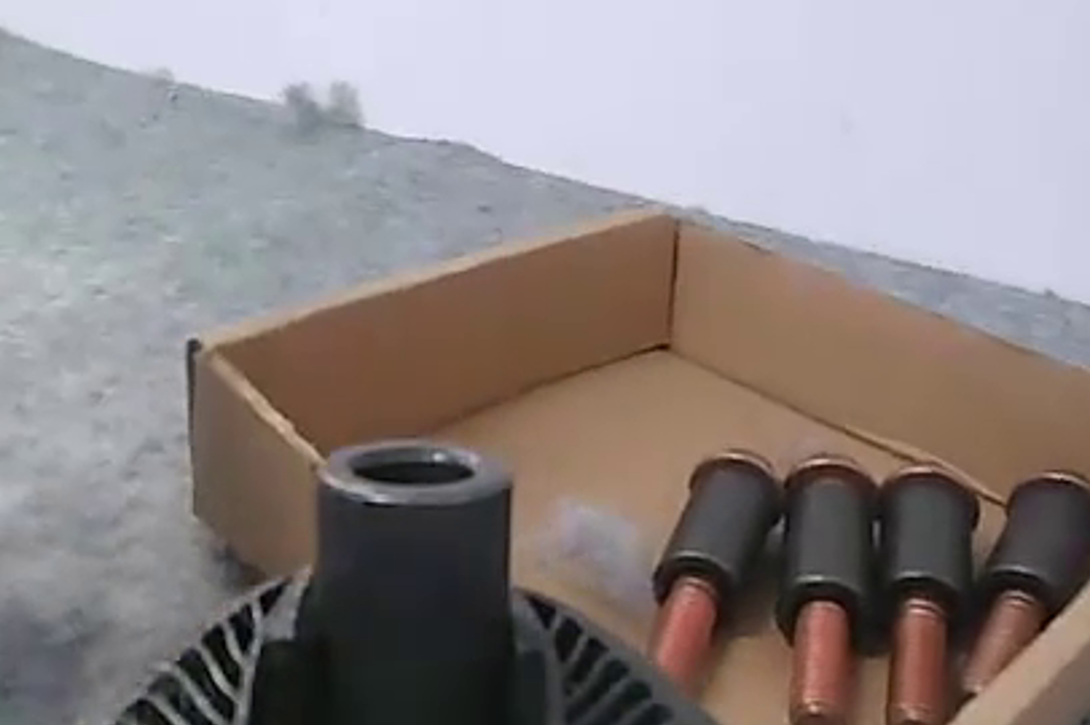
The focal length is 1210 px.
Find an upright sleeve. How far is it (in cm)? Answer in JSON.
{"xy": [409, 562], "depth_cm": 10.8}
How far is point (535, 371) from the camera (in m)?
0.30
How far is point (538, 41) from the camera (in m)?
0.46
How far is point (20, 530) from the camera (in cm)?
24.5
